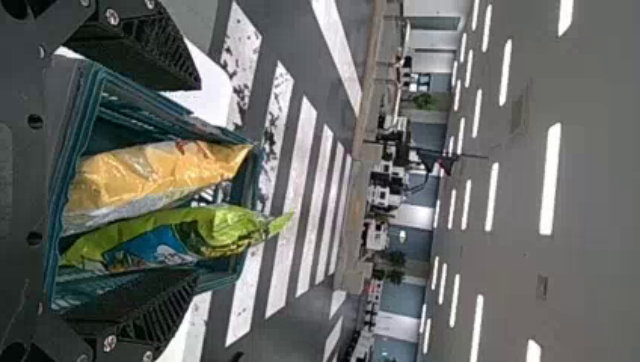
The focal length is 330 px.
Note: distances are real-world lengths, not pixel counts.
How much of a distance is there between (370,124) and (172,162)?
756.8 cm

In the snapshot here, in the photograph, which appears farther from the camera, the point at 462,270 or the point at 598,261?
the point at 462,270

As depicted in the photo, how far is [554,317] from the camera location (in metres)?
3.159

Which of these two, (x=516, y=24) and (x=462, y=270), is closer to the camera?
(x=516, y=24)

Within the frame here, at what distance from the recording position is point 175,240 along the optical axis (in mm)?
320

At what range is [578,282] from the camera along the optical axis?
2842mm

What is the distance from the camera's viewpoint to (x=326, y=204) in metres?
4.939

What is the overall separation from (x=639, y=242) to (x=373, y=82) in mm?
5416

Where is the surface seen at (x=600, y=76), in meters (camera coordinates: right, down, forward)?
(2.571, -0.952, 2.980)

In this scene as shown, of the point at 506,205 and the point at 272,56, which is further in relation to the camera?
the point at 506,205

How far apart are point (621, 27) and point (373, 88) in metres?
5.076

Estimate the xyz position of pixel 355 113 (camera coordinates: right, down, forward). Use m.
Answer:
(0.670, -1.249, 6.227)

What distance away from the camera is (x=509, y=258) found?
466.6cm

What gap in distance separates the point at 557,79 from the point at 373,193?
570.6 centimetres

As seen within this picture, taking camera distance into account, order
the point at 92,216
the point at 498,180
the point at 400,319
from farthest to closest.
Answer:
1. the point at 400,319
2. the point at 498,180
3. the point at 92,216

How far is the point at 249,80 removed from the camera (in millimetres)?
2240

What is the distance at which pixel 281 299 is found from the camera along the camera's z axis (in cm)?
352.4

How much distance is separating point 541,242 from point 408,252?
36.185 feet

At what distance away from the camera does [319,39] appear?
357.4cm

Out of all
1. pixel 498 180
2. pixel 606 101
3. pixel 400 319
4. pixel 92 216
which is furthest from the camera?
pixel 400 319

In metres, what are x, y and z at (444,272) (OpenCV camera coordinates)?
(3.815, 2.854, 10.013)

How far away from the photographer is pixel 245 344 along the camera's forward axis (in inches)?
108.74

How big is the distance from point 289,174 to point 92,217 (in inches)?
118.01
